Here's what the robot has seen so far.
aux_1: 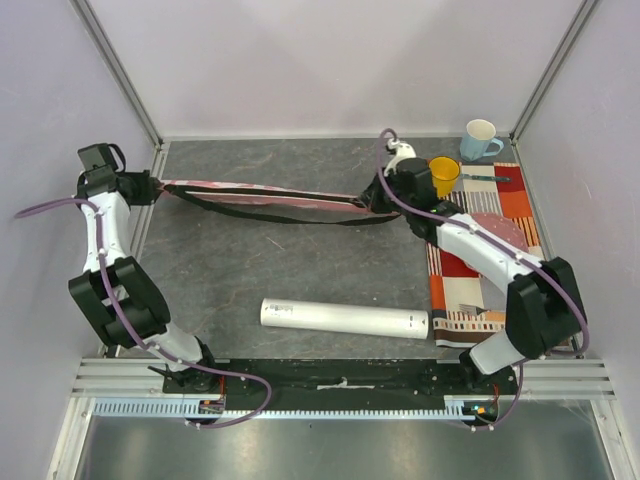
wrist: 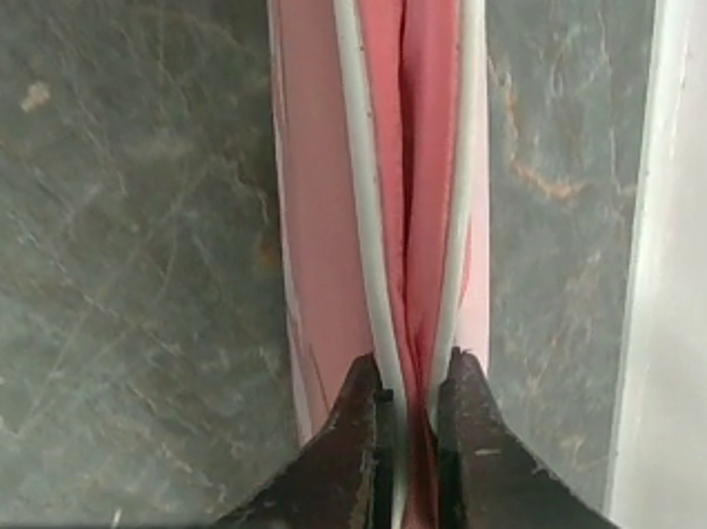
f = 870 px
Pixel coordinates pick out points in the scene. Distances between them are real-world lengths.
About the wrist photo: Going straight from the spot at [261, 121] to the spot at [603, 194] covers twenty-seven centimetres.
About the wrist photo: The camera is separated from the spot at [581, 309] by fifty-nine centimetres.
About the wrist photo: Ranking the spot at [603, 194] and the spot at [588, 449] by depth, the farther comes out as the spot at [588, 449].
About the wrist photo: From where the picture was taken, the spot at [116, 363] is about thirty-six centimetres away.
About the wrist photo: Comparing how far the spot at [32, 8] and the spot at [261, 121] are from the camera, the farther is the spot at [261, 121].
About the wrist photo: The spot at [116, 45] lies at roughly twenty-nine centimetres from the camera.
